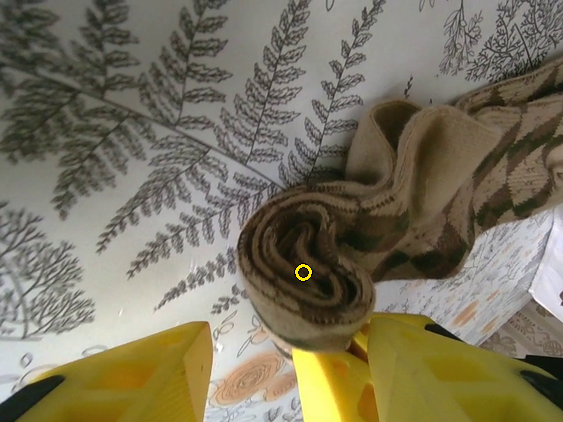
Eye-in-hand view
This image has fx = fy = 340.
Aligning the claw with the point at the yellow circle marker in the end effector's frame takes 0.3cm right and 1.9cm up.
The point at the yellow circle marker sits 8.8cm from the camera.
